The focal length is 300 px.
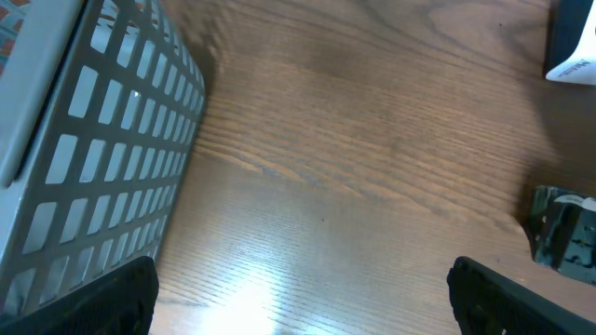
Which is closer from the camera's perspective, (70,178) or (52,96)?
(52,96)

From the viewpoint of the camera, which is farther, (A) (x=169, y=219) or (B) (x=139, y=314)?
(A) (x=169, y=219)

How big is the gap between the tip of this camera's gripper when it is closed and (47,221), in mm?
145

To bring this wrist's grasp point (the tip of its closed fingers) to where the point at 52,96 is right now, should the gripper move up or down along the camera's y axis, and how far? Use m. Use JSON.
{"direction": "up", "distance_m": 0.067}

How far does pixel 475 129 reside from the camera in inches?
14.96

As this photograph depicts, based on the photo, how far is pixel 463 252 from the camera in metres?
0.374

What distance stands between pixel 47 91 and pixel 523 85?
0.473m

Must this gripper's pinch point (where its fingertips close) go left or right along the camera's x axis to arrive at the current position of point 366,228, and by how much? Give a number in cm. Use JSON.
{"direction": "right", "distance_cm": 8.3}

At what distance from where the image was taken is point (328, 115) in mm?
385

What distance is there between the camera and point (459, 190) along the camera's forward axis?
377 millimetres

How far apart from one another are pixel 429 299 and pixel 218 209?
28.6cm

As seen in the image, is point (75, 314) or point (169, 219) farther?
point (169, 219)

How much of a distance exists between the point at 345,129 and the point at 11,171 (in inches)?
12.46

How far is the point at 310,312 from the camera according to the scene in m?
0.375

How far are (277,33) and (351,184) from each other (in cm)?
21.8

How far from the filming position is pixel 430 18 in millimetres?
387

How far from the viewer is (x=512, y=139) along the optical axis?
378 mm

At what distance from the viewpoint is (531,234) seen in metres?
0.349

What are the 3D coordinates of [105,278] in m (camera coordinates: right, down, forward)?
(-0.052, 0.029, 0.079)

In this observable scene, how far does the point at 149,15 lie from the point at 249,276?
30.0 centimetres

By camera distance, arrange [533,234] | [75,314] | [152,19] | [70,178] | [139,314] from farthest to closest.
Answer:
1. [533,234]
2. [152,19]
3. [70,178]
4. [139,314]
5. [75,314]

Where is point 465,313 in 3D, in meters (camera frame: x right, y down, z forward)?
(0.046, 0.041, 0.084)

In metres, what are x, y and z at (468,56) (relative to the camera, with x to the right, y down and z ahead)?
(0.215, -0.144, 0.384)

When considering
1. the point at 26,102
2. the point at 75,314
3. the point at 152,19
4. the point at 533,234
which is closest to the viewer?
the point at 75,314

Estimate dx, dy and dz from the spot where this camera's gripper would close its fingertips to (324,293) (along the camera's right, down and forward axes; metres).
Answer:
(0.031, 0.122, 0.280)

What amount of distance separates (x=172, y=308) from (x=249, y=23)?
1.239 ft

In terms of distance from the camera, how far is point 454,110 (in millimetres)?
382
